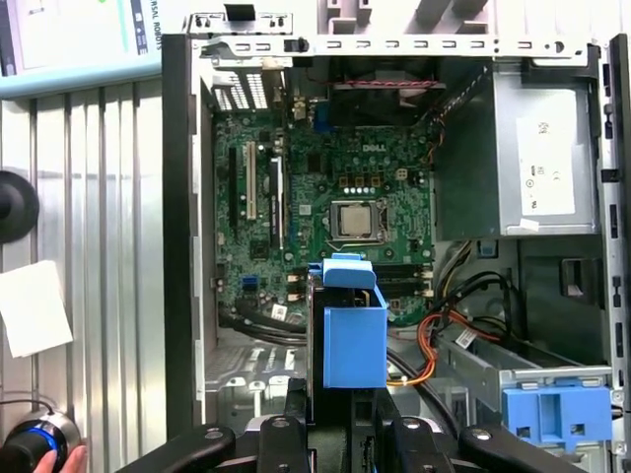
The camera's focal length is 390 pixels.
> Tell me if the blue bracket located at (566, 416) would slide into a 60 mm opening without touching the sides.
Yes
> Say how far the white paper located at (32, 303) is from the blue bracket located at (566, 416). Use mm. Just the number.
538
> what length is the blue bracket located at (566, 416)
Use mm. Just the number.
83
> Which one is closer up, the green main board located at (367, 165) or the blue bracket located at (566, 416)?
blue bracket
